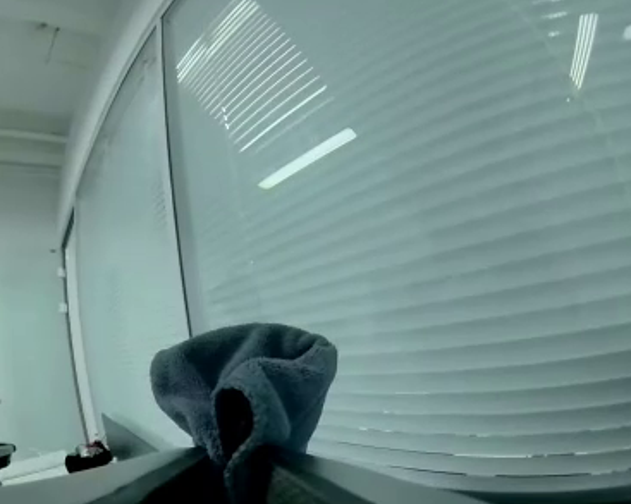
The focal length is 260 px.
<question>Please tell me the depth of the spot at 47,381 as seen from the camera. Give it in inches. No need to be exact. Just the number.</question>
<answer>49</answer>
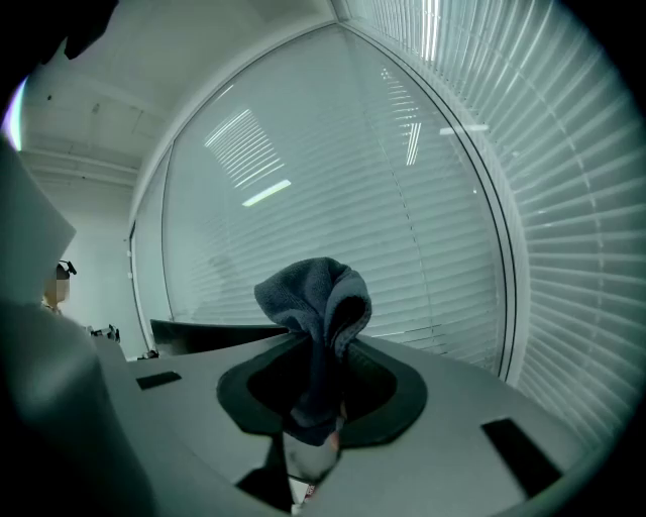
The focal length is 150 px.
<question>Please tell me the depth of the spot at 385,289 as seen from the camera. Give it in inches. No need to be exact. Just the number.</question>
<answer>11</answer>
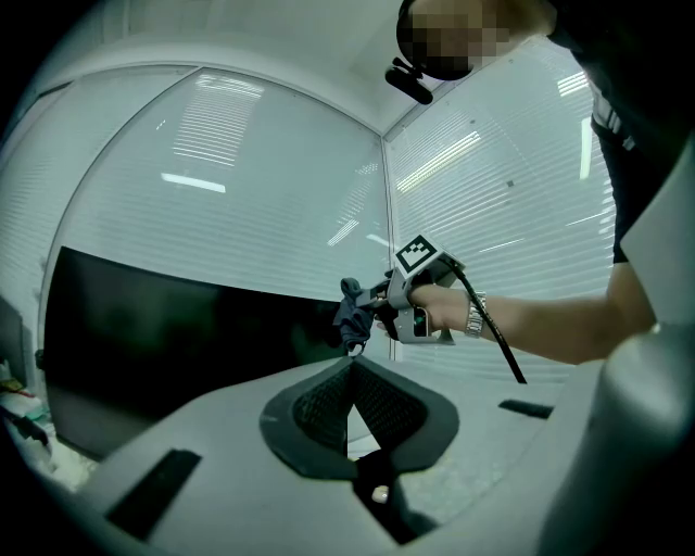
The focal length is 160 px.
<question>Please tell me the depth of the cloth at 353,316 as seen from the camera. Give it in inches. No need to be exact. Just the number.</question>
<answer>11</answer>
